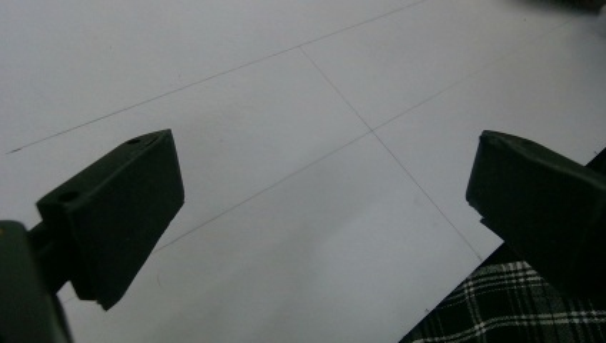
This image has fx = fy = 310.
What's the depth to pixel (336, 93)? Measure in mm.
Approximately 230mm.

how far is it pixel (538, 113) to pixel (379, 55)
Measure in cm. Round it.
Approximately 14cm.

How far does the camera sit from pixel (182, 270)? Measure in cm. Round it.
Approximately 16cm.

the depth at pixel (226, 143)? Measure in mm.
Approximately 196mm.

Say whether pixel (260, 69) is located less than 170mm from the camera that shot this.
No.

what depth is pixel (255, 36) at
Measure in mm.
Approximately 244mm.

